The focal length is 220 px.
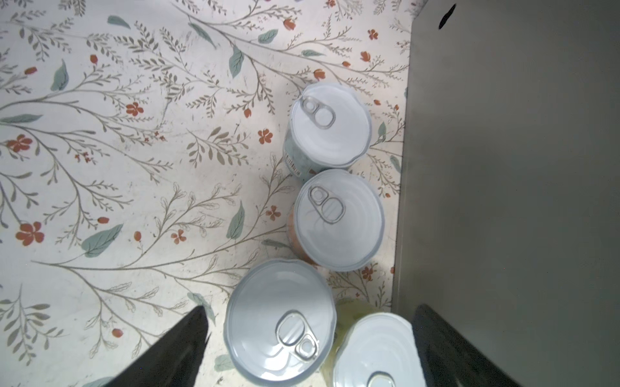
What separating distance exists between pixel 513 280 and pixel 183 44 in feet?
1.134

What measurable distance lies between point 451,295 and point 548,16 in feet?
0.599

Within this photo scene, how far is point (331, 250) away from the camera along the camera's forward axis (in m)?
0.164

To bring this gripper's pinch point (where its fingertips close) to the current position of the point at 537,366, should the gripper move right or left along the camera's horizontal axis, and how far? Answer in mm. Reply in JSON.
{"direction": "right", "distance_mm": 112}

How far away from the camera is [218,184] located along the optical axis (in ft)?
0.708

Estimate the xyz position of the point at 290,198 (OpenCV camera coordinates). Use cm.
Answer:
(-2.1, 0.4, 22.8)

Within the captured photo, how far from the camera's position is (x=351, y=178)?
0.178m

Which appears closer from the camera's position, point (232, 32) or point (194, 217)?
point (194, 217)

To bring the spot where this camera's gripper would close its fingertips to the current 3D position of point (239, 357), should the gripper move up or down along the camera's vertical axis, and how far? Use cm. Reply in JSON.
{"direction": "down", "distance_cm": 4.6}

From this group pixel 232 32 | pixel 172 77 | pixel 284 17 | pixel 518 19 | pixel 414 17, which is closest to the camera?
pixel 518 19

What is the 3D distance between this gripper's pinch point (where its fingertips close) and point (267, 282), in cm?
6.2

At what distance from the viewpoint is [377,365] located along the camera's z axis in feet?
0.502

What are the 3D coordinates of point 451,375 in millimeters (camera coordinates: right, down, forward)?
(47, 57, 72)

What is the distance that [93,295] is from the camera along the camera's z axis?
0.578 feet

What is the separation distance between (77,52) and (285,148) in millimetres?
224

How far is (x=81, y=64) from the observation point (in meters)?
0.213

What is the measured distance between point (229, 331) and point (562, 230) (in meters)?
0.191

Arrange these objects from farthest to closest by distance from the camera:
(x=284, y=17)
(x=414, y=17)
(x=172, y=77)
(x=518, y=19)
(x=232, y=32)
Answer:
1. (x=414, y=17)
2. (x=284, y=17)
3. (x=232, y=32)
4. (x=172, y=77)
5. (x=518, y=19)

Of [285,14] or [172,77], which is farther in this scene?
[285,14]

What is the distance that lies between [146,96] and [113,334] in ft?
0.667

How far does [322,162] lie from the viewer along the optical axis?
181 mm

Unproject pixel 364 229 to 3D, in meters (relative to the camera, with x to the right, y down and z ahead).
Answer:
(0.043, 0.027, 0.173)

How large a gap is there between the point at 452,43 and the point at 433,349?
0.264 m

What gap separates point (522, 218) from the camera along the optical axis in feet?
0.414

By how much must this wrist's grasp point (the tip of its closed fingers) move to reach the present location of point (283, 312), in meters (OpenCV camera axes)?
(-0.018, 0.025, 0.054)

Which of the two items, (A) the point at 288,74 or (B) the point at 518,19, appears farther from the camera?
(A) the point at 288,74

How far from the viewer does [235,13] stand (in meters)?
0.263
